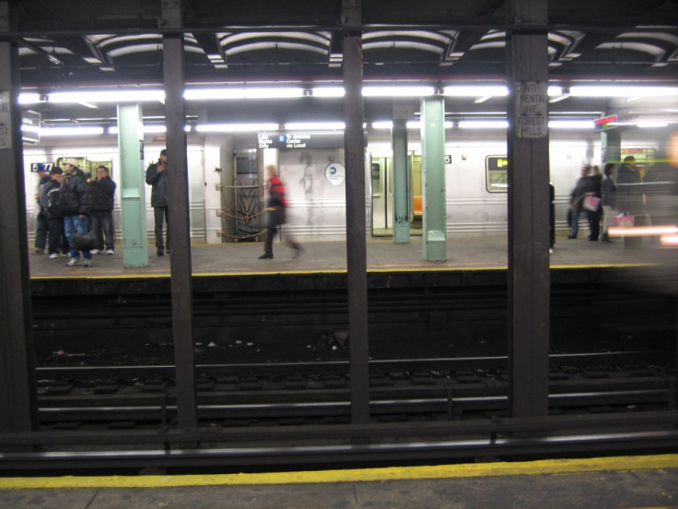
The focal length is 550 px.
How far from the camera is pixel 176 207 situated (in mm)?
3451

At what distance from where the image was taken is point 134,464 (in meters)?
3.34

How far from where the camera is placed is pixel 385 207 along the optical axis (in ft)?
44.8

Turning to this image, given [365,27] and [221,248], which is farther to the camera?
[221,248]

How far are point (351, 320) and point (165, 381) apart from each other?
3.32 metres

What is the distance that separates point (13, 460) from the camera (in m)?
3.32

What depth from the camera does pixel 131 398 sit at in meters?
5.12

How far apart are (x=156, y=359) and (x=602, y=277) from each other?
21.1 ft

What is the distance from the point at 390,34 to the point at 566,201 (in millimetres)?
9415

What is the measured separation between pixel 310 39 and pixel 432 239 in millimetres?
4371

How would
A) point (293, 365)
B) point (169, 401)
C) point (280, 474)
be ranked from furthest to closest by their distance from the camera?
1. point (293, 365)
2. point (169, 401)
3. point (280, 474)

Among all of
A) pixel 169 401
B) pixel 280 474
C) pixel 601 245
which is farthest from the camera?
pixel 601 245

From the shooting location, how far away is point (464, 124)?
13.0 meters

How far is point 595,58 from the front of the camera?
630cm

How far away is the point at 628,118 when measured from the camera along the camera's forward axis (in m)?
6.80

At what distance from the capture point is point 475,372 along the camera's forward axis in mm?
6164

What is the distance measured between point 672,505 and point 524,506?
74cm

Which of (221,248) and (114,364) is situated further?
(221,248)

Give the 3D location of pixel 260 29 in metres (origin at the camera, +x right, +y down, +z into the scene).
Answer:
(-0.50, -1.42, 3.50)

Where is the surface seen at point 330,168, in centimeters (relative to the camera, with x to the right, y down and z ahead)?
(-20, -199, 1277)

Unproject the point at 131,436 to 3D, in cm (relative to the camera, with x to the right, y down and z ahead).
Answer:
(-124, 109, 331)

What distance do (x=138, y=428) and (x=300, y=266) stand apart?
13.9ft

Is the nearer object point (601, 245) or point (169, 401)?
point (169, 401)
